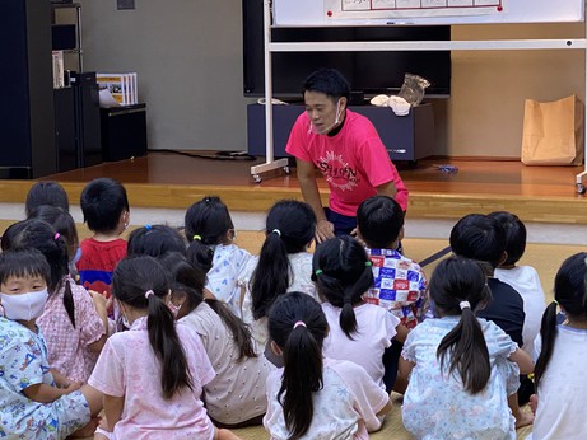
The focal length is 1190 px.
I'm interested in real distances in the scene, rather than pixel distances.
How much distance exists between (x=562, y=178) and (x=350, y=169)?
234 cm

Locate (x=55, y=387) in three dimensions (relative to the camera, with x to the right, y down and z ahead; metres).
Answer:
(-0.64, 0.45, 3.20)

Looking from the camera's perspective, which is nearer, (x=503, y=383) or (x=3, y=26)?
(x=503, y=383)

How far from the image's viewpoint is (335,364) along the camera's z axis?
2.91 meters

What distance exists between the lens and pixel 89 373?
3.42m

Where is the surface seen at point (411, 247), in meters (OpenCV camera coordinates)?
(0.56, 0.13, 5.62)

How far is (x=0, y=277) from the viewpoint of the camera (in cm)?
303

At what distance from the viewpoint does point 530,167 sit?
695 centimetres

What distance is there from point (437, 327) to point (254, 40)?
442 cm

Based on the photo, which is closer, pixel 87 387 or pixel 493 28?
pixel 87 387

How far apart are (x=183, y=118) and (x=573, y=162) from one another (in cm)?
266

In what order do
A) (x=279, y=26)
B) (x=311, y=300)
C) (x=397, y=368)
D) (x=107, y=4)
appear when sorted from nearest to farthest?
(x=311, y=300), (x=397, y=368), (x=279, y=26), (x=107, y=4)

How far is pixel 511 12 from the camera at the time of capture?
19.3 feet

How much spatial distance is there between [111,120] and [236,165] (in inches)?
35.3

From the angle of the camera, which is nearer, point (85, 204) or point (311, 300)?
point (311, 300)

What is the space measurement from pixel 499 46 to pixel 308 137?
1.86 meters

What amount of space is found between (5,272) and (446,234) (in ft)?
10.5

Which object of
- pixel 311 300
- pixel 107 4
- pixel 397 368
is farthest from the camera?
pixel 107 4

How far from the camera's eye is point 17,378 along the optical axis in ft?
9.80

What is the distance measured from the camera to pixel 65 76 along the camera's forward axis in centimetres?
707

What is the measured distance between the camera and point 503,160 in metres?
7.27

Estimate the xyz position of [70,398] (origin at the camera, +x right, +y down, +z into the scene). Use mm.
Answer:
(-591, 475, 3157)

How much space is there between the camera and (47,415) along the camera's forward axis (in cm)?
308
